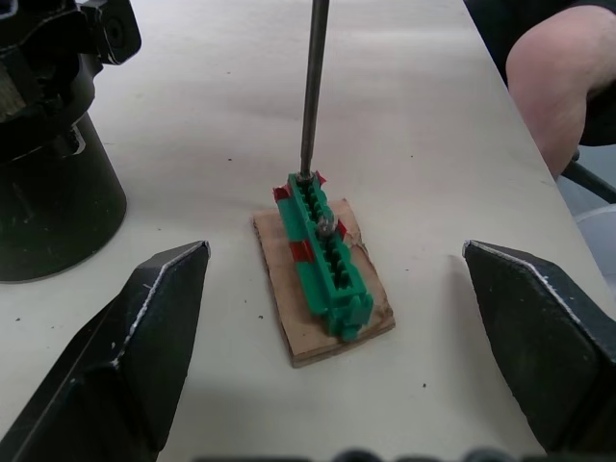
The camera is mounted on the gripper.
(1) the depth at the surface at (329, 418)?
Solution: roughly 3.2 inches
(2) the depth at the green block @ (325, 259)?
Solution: roughly 3.7 inches
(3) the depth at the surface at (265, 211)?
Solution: roughly 4.7 inches
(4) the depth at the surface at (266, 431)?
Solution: roughly 3.1 inches
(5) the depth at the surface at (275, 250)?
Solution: roughly 4.3 inches
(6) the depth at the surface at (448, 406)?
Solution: roughly 3.2 inches
